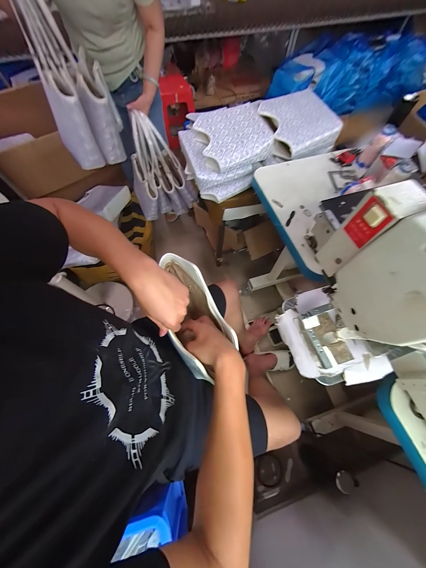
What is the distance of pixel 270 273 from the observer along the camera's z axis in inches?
46.87

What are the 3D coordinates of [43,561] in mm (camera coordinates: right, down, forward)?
(-119, 195, 139)

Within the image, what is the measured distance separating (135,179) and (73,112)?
479 millimetres

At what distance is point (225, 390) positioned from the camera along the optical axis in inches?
11.90

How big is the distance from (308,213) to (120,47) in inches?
37.08

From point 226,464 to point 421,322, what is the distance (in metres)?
0.281

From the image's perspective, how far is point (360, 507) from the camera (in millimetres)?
718

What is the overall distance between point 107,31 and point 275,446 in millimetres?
1449

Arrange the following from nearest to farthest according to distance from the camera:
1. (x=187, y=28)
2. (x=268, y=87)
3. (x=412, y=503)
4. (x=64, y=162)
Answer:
(x=412, y=503)
(x=64, y=162)
(x=187, y=28)
(x=268, y=87)

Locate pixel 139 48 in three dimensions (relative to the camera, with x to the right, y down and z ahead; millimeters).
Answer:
(-318, -1024, 860)

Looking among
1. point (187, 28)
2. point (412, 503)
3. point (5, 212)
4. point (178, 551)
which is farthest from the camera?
point (187, 28)

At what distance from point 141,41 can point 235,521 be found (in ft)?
4.717

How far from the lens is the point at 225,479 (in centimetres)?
25.3

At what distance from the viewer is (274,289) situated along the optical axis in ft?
4.152

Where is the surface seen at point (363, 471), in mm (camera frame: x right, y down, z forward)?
(636, 792, 837)

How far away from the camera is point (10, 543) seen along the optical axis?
132 mm

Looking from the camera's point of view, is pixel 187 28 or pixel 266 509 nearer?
pixel 266 509

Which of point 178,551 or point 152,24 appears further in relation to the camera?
point 152,24

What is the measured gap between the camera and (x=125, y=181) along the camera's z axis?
1.357 metres

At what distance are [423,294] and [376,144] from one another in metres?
0.823

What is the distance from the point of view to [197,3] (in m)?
1.468

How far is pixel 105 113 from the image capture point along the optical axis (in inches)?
27.21

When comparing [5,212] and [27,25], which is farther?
[27,25]
